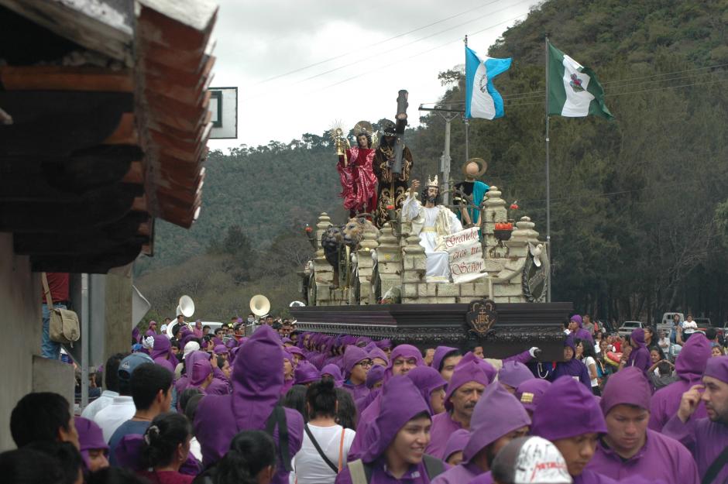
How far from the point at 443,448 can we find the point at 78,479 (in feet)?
9.86

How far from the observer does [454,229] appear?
19047 millimetres

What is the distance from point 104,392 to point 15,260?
178 cm

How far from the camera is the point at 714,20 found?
75.4 meters

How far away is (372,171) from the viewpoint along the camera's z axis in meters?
23.9

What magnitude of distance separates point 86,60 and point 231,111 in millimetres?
4397

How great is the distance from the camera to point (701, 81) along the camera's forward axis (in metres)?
64.0

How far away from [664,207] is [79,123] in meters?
56.9

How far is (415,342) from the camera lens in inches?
633

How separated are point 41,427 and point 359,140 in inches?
758

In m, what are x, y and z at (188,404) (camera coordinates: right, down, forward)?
(-1.32, 1.23, 8.59)

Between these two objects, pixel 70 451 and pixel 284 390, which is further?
pixel 284 390

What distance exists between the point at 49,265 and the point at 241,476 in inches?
122

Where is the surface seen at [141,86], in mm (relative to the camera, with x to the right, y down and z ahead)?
(-729, -510, 3732)

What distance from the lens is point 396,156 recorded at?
2236 centimetres

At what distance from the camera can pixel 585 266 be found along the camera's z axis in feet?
188

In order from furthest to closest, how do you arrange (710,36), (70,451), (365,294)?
(710,36)
(365,294)
(70,451)

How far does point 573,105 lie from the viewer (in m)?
31.6

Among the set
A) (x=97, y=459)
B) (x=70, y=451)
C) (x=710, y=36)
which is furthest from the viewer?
(x=710, y=36)

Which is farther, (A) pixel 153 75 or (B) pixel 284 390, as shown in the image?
(B) pixel 284 390

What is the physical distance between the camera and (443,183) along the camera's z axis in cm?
2394

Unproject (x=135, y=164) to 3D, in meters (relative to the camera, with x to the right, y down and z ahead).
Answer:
(-0.89, -0.30, 4.44)

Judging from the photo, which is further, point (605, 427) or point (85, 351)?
point (85, 351)
